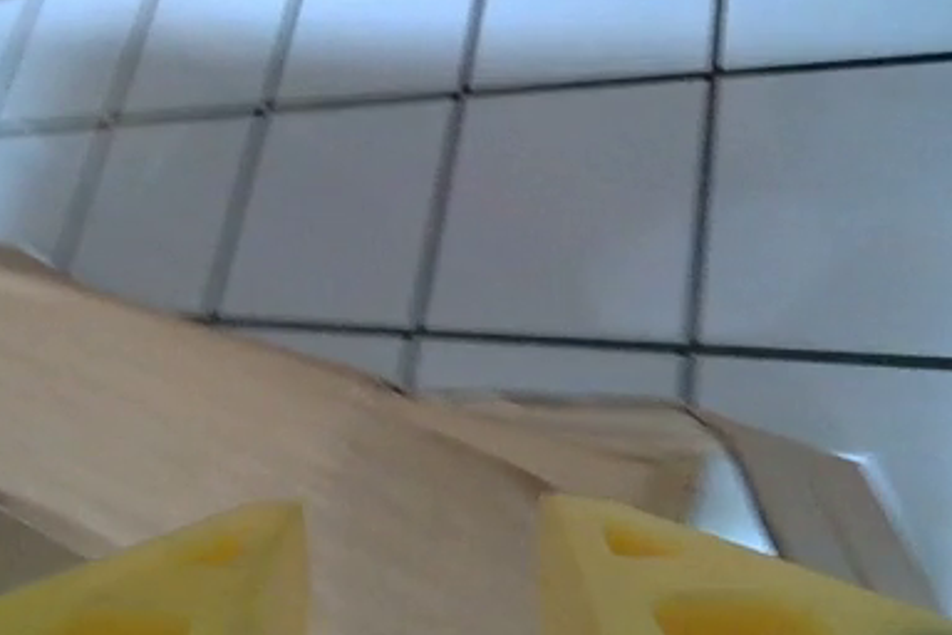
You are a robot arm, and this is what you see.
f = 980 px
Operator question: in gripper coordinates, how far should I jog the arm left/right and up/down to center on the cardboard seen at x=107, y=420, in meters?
It's 0.060 m left and 0.053 m down.
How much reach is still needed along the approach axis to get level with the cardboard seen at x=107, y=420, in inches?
3.3 in forward.
